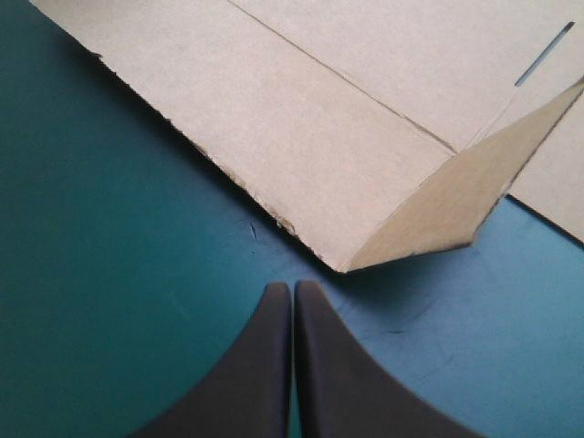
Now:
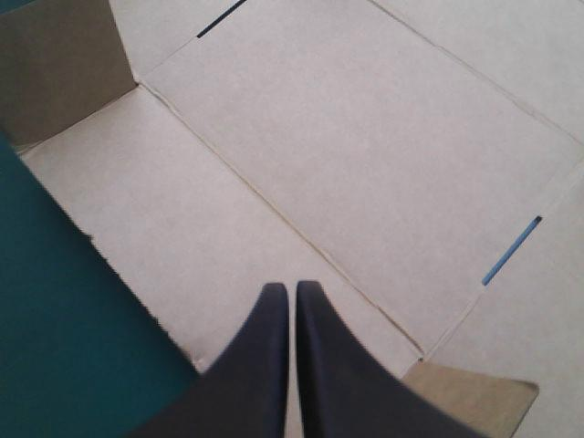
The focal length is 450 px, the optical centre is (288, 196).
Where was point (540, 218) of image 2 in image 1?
[573, 23]
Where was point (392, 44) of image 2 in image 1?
out of view
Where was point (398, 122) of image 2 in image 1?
out of view
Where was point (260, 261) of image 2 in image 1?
[275, 83]
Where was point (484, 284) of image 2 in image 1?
[518, 85]
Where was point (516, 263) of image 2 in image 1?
[550, 65]
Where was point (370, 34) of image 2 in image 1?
out of view
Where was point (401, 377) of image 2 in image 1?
[432, 175]
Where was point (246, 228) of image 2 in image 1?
[259, 56]
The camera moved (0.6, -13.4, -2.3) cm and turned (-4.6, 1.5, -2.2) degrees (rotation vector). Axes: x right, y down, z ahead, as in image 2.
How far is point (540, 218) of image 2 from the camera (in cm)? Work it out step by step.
Same point in image 1: (573, 23)
Lens distortion: small
With the camera's turn undone = (573, 23) rotated by (4.6, -1.5, 2.2) degrees = (573, -5)
Shift in y = -5 - 218 = -223 px
Pixels from centre = -5 - 196 = -201 px
Depth = (focal length × move down - pixels from centre × move ahead) / shift = (450 × (-13.4) - (-201) × (-2.3)) / (-223) = (-6030 - 462.3) / (-223) = -6492.3 / (-223) = 29.1 cm
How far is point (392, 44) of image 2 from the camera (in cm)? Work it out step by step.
Same point in image 1: out of view, so can't triangulate
Depth by eye ≈ 34.9 cm
